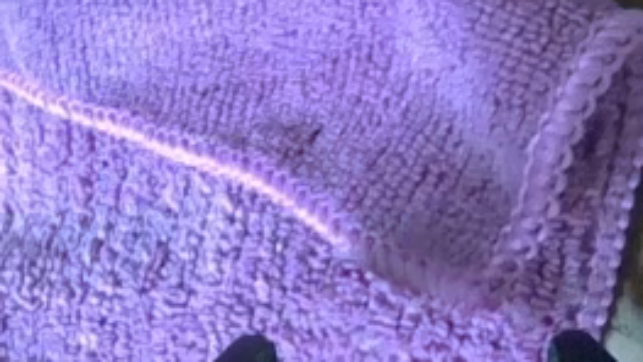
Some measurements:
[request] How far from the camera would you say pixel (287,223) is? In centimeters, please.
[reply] About 12.9 centimeters.
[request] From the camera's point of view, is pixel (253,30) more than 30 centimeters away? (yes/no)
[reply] No
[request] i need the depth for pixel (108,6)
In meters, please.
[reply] It's roughly 0.132 meters from the lens.
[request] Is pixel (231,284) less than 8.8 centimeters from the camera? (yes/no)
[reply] No
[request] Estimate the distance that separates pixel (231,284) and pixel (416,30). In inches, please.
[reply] The distance is about 2.2 inches.
